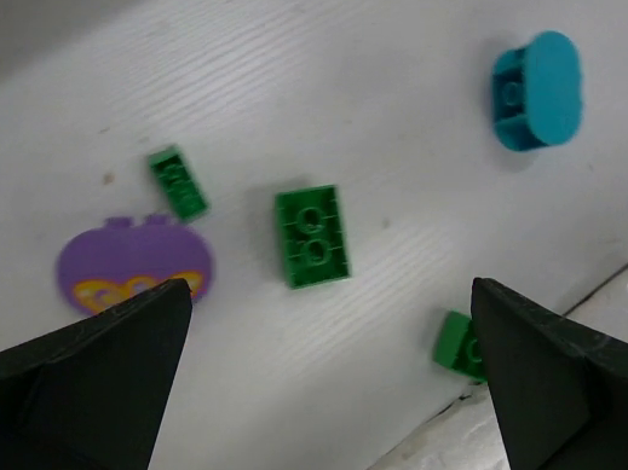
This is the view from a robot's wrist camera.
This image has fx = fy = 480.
Q: Which image half, left or right, should the arm drop a lid in so it shares a side with the purple rounded lego at (x=109, y=263)?
A: Left.
Q: In a mirror-image copy of this photo, is the purple rounded lego at (x=109, y=263) to the left or right of the green brick at (x=456, y=352)?
A: Right.
Q: If you subtract the horizontal image position of the small green lego at (x=309, y=215) from that of the green brick at (x=456, y=352), measured from the left edge, is the result positive?
A: Yes.
